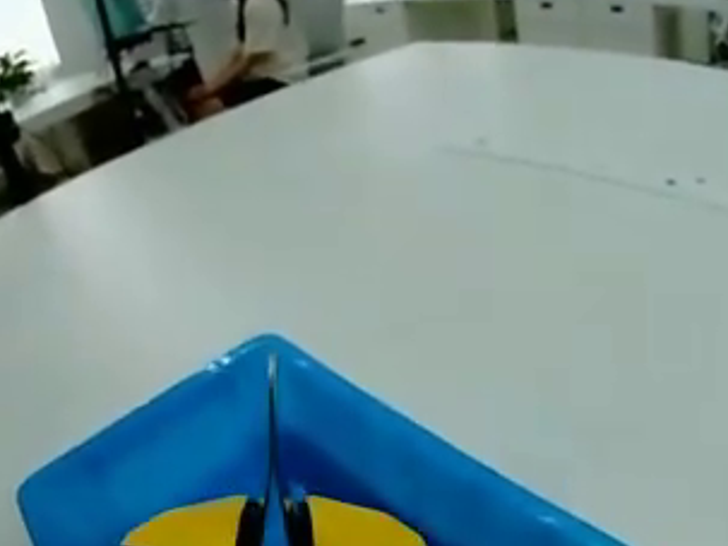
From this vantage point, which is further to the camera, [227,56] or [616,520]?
[227,56]

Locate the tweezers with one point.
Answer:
(270, 441)

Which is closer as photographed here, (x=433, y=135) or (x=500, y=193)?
(x=500, y=193)

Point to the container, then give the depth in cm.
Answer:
(505, 539), 13.4 cm

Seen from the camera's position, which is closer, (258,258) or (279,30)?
(258,258)

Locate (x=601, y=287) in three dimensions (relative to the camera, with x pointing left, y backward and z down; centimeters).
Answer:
(-14.5, -28.4, 1.0)

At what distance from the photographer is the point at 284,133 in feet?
2.06

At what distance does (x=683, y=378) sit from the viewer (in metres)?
0.21

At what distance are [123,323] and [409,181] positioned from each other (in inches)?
10.51

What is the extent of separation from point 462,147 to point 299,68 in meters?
1.74

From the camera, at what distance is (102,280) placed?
37.3 centimetres

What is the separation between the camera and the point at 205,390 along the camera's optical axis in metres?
0.19

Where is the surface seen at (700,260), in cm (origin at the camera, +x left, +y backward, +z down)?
(-22.7, -28.5, -0.5)

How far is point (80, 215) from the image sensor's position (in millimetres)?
506

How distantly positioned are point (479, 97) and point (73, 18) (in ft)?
13.02

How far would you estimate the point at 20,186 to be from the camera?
75.1 cm

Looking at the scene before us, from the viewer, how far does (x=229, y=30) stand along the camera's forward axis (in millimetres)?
1987

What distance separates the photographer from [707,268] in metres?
0.28

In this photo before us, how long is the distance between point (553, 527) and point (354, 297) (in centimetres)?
20.8
